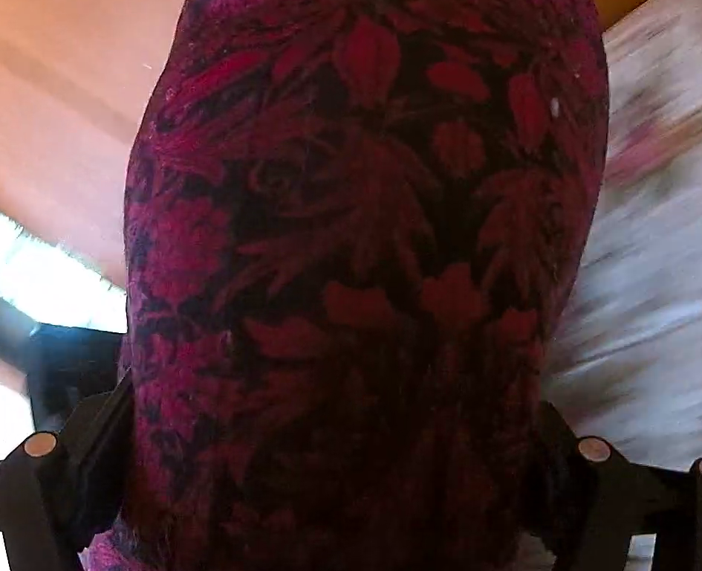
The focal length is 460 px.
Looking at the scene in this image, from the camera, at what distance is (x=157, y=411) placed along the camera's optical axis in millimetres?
79

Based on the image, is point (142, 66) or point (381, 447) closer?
point (381, 447)

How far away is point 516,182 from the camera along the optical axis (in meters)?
0.08

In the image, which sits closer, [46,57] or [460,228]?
[460,228]

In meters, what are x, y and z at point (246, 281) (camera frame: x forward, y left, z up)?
(0.073, 0.017, 0.001)

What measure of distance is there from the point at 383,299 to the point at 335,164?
0.92 inches

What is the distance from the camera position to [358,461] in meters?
0.07

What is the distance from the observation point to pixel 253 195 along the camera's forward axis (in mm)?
73

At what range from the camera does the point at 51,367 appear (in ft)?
0.74

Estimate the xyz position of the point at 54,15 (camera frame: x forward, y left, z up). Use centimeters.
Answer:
(43.2, 39.3, 35.2)

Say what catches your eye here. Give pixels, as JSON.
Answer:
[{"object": "window", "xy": [4, 262]}]

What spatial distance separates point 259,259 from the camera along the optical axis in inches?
2.86

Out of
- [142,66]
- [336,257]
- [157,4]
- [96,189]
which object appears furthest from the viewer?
[96,189]

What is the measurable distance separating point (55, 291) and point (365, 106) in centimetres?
246.9

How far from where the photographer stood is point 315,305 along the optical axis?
0.07 meters

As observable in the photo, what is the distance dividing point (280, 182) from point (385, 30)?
0.03 m

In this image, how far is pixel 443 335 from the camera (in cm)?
7.4

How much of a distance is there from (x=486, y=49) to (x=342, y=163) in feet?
0.12
